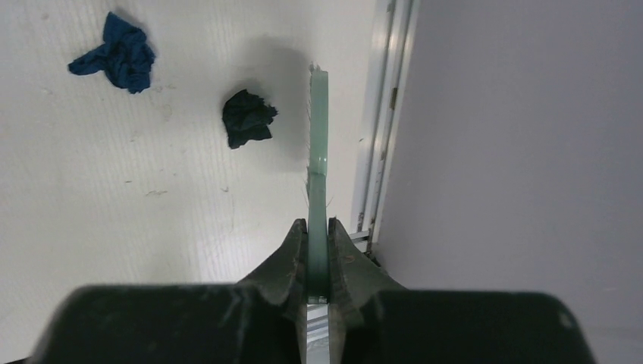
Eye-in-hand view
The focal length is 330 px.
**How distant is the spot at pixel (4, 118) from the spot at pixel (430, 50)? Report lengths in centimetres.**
Approx. 34.8 cm.

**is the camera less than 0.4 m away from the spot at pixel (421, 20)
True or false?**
True.

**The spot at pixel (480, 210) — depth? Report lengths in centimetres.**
Approx. 31.7 cm.

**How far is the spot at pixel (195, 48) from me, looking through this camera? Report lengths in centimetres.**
Approx. 24.9 cm.

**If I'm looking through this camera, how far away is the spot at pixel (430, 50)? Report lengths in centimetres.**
Approx. 31.6 cm.

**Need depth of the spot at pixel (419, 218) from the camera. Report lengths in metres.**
Approx. 0.392 m.

